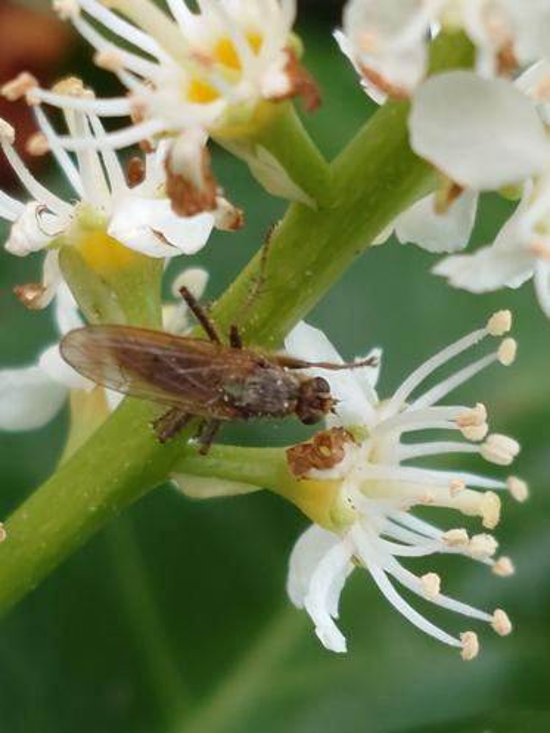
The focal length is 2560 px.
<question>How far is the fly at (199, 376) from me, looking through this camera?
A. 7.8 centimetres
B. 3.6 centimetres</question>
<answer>A</answer>
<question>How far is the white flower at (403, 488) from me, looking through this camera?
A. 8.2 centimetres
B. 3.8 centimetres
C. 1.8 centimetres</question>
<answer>A</answer>
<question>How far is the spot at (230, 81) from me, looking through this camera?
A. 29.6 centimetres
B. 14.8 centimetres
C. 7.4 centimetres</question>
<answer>C</answer>
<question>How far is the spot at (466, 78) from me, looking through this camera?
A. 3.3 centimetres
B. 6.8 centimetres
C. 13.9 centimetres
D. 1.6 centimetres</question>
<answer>B</answer>
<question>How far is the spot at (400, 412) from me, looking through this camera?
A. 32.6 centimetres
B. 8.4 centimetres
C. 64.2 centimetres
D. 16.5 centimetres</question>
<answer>B</answer>
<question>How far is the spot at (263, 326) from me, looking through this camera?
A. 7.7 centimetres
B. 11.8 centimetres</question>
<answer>A</answer>
